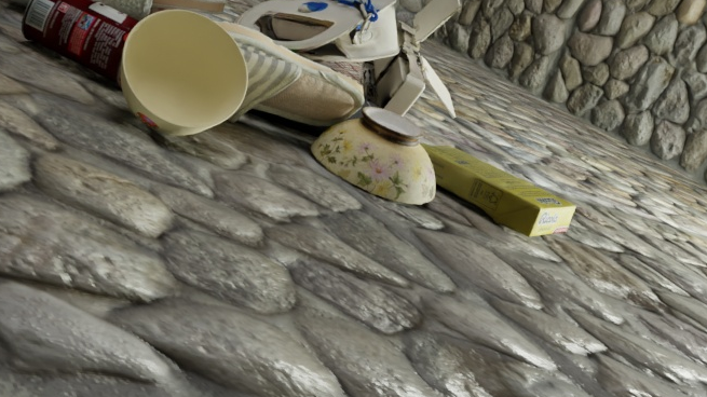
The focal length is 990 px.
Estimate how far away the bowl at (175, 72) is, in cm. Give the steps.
Endpoints: (118, 74), (247, 74)
True size ≈ 11.9 cm
Size in pixels = 247 - 118 = 129 px
Distance = focal length * true size / size in pixels = 990 * 11.9 / 129 = 91.3 cm
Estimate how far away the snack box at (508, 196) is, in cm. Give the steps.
Endpoints: (423, 146), (574, 215)
True size ≈ 20.1 cm
Size in pixels = sqrt((574 - 423)^2 + (215 - 146)^2) = 166 px
Distance = focal length * true size / size in pixels = 990 * 20.1 / 166 = 119.9 cm
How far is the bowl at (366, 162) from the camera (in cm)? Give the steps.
Endpoints: (315, 139), (434, 199)
True size ≈ 14.4 cm
Size in pixels = sqrt((434 - 315)^2 + (199 - 139)^2) = 133 px
Distance = focal length * true size / size in pixels = 990 * 14.4 / 133 = 107.2 cm
